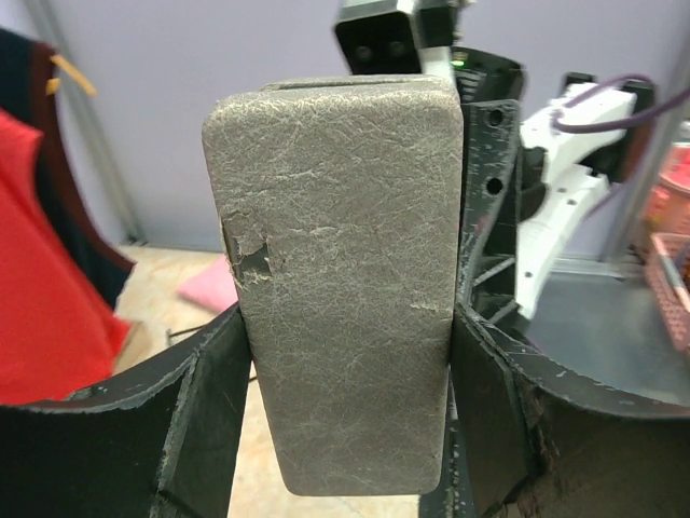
Checking: how far is the grey case at column 334, row 173 from my camera right now?
Answer: Approximately 4.2 in
The grey case at column 334, row 173, left or right of the fingertips, and how much?
Answer: Left: 0.2 in
